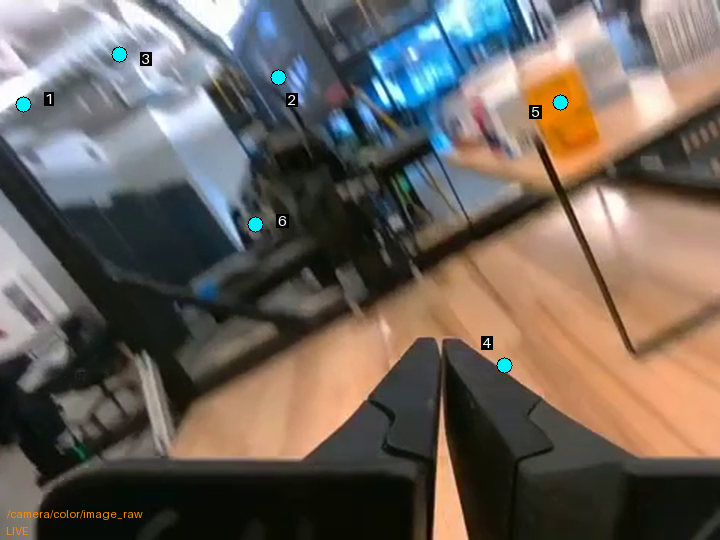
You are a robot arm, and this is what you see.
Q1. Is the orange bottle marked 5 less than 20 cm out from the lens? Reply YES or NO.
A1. NO

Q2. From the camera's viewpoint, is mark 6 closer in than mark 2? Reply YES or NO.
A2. YES

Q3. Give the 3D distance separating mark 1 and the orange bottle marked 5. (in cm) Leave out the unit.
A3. 383.4

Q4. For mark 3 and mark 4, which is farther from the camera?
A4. mark 3

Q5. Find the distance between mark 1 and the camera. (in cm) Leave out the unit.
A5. 327.6

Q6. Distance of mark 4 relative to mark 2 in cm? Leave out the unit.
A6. 98.0

